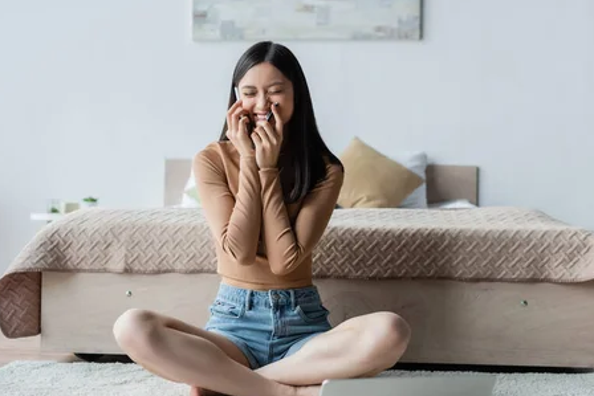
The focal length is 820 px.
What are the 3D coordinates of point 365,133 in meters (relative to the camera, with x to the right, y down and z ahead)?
(0.37, -0.35, 4.43)

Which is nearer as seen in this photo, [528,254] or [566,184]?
[528,254]

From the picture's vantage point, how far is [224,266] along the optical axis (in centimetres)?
208

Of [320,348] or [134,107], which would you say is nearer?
[320,348]

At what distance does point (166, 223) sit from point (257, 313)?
654 millimetres

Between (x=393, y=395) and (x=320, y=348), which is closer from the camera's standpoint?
(x=393, y=395)

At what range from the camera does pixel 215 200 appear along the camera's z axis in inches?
81.1

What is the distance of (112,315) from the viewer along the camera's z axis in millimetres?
2522

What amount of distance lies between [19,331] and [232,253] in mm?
918

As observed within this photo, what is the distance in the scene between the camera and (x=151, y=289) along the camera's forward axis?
8.32 feet

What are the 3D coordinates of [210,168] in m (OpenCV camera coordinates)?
(-0.22, -0.08, 2.12)

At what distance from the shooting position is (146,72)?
14.8 ft

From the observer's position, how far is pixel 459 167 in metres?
4.37

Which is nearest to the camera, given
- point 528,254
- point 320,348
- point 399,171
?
point 320,348

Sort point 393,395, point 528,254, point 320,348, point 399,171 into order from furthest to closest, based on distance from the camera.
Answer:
point 399,171, point 528,254, point 320,348, point 393,395

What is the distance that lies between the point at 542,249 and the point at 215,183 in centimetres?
101

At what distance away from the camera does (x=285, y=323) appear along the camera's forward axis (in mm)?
1994

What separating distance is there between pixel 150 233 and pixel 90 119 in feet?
7.09

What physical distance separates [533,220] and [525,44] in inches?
74.9

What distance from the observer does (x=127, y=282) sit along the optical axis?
8.33 feet

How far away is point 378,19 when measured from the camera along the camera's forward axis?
439 centimetres

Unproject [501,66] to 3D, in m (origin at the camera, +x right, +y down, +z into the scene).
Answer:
(1.08, -0.69, 4.38)

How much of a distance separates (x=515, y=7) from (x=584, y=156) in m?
0.87
